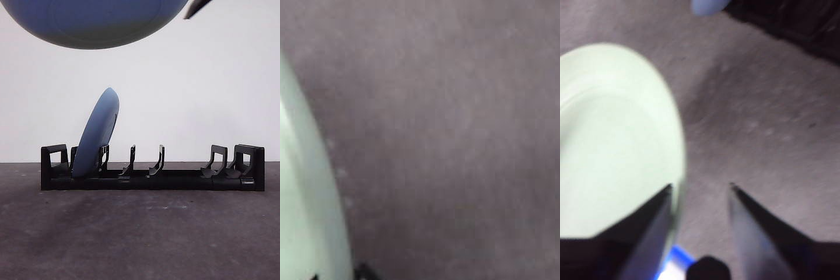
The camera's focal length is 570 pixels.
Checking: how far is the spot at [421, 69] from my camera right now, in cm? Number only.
39.7
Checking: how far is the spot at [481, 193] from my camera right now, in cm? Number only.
36.3
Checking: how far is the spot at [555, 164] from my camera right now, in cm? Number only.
34.2
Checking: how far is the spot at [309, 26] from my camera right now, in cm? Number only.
45.9
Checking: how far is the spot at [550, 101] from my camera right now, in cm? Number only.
34.8
